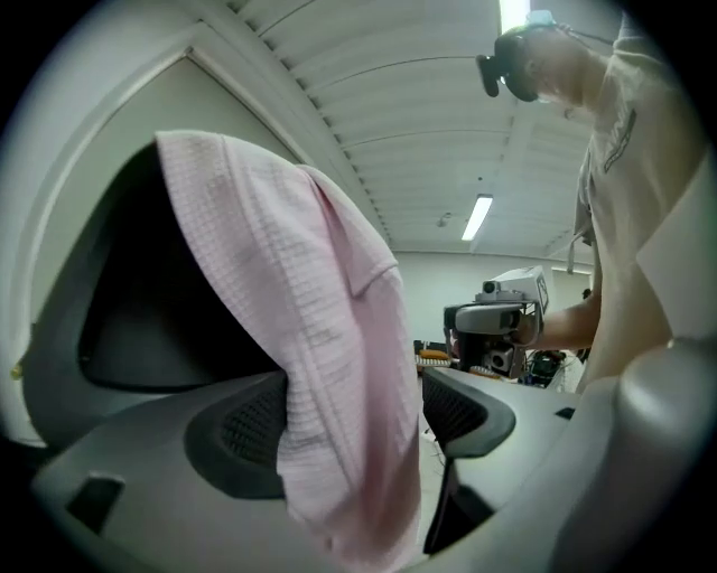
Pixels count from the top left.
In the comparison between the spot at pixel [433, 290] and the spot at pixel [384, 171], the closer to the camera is the spot at pixel [384, 171].
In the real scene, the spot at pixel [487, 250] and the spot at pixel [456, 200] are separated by 5.7 feet, point to point.
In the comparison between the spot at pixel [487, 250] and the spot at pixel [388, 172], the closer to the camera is the spot at pixel [388, 172].
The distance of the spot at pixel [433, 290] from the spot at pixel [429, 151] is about 9.0 feet.
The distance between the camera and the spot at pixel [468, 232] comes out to 7.7 feet.
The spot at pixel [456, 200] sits 7.4 feet from the camera.
